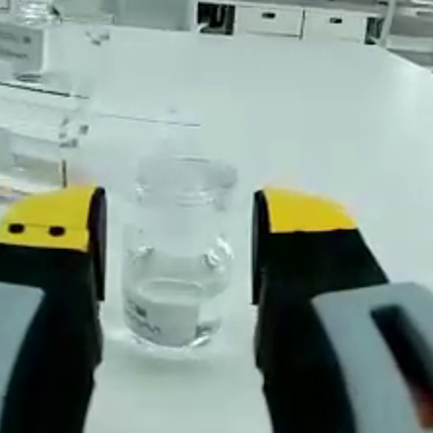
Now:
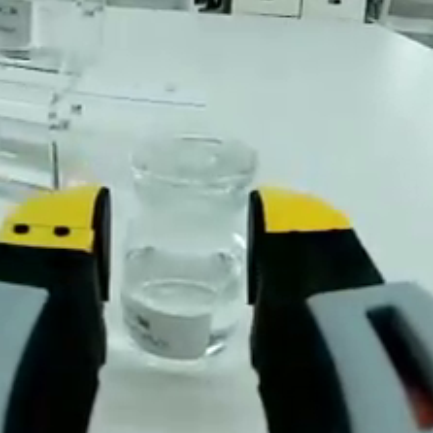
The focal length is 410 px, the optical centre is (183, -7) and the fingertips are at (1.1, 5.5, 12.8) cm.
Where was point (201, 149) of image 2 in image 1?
[194, 167]
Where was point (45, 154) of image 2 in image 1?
[55, 169]
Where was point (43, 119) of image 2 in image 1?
[54, 138]
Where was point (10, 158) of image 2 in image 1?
[22, 172]
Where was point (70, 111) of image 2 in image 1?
[79, 131]
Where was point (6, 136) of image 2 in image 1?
[19, 153]
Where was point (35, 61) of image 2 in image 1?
[47, 84]
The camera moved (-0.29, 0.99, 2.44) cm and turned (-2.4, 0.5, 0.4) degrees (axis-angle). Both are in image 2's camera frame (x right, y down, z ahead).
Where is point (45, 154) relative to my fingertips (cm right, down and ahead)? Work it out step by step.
In image 1: (55, 169)
Lens distortion: too large to triangulate
Depth by eye ≈ 22.2 cm
Right of the camera ≈ -8.3 cm
Down from the camera ≈ 9.7 cm
From the fingertips = (right, down, depth) - fingertips = (-8.3, 9.7, 22.2) - (1.1, 5.5, 12.8) = (-9.4, 4.2, 9.4) cm
Between the fingers? no
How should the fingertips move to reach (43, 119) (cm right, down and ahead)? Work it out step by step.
In image 1: (54, 138)
Lens distortion: too large to triangulate
Depth by eye ≈ 23.2 cm
Right of the camera ≈ -8.6 cm
Down from the camera ≈ 7.7 cm
From the fingertips = (right, down, depth) - fingertips = (-8.6, 7.7, 23.2) - (1.1, 5.5, 12.8) = (-9.7, 2.2, 10.4) cm
Between the fingers? no
